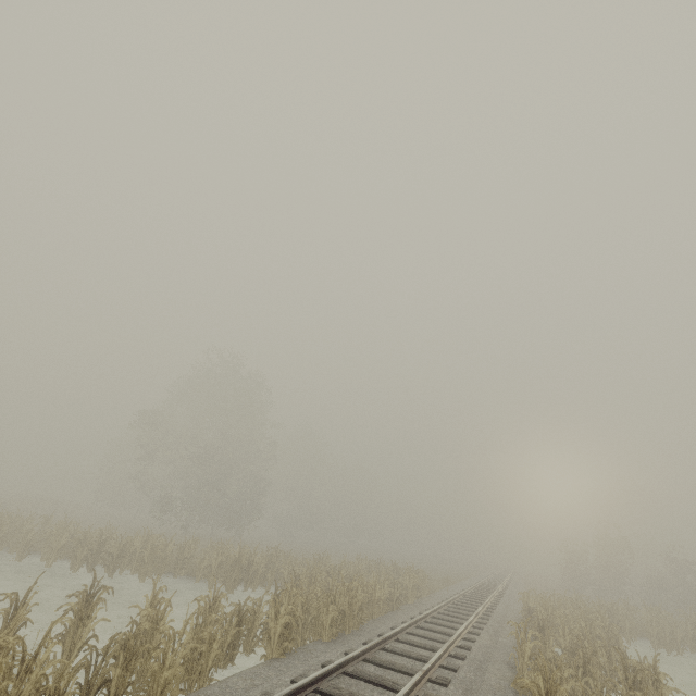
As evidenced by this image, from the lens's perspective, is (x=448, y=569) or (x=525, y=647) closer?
(x=525, y=647)

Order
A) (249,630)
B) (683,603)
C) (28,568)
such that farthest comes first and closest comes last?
(683,603) → (28,568) → (249,630)

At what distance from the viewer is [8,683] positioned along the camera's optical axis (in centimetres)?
477

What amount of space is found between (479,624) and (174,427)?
112 feet

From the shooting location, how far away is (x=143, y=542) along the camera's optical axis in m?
17.9

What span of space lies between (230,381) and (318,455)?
2458 centimetres

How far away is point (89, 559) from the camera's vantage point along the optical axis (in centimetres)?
1753

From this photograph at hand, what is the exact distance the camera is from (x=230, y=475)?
114 ft

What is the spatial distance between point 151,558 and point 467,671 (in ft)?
47.6

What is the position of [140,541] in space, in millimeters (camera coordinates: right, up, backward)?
(-10595, -9872, -17797)

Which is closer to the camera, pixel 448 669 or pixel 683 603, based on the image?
pixel 448 669

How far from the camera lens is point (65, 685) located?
531cm

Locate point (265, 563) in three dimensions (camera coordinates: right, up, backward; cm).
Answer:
(-452, -1188, -1916)

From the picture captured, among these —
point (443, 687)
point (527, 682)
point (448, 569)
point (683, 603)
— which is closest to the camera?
point (527, 682)

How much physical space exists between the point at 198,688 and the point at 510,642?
37.4ft

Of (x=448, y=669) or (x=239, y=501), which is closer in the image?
(x=448, y=669)

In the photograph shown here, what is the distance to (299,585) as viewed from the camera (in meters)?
13.5

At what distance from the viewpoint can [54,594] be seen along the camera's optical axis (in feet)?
42.5
